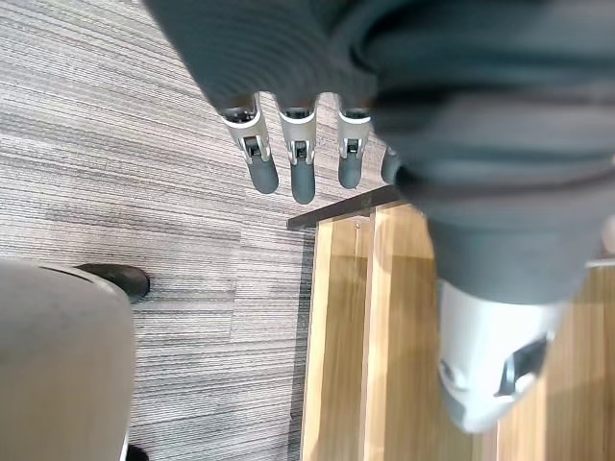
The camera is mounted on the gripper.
Question: depth from camera for the point at (459, 305)
A. 79 mm
B. 156 mm
Answer: A.

Question: depth from camera for the point at (473, 361)
A. 321 mm
B. 79 mm
C. 648 mm
D. 159 mm
Answer: B.

Question: depth from camera for the point at (6, 140)
A. 420 mm
B. 672 mm
Answer: A.

Question: depth from camera for the point at (356, 171)
A. 182 mm
B. 108 mm
Answer: A.

Question: depth from camera for the point at (331, 279)
A. 1126 mm
B. 548 mm
Answer: B.

Question: depth from camera for the point at (78, 338)
A. 169 mm
B. 117 mm
C. 244 mm
Answer: A.

Question: Tell me how far into the scene the point at (284, 254) sits, measured from the camera.
A. 440 mm
B. 618 mm
Answer: B.

